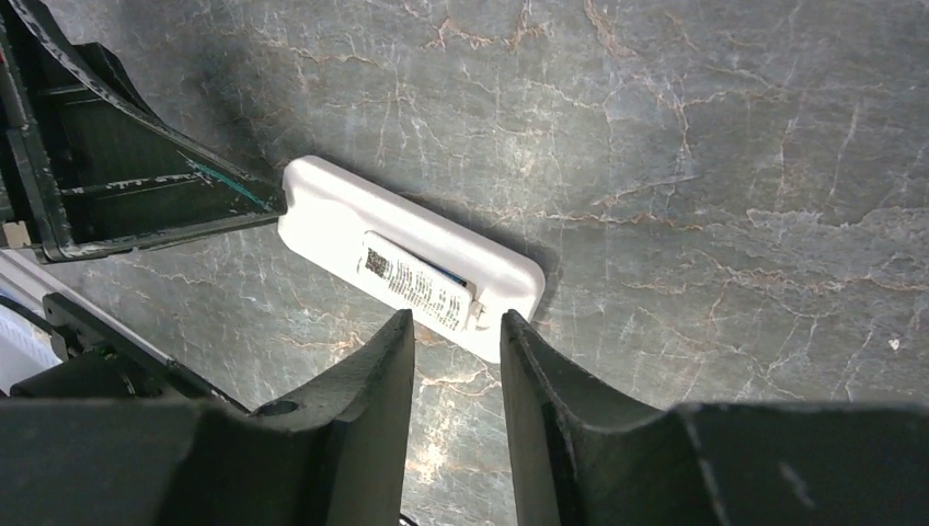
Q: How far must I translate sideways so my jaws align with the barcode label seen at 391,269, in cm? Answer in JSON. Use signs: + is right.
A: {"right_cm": -2.9}
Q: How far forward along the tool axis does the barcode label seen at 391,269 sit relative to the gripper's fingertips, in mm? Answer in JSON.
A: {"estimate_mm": 45}
